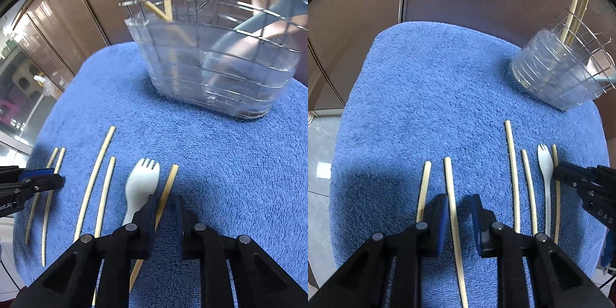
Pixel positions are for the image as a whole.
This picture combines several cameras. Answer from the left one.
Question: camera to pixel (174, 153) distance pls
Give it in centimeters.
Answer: 13

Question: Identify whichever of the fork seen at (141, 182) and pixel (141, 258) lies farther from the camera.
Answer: fork seen at (141, 182)

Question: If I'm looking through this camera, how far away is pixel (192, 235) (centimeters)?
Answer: 7

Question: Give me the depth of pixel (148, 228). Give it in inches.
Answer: 3

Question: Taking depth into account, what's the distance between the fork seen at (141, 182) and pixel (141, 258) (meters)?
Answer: 0.07

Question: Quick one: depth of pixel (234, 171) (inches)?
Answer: 4

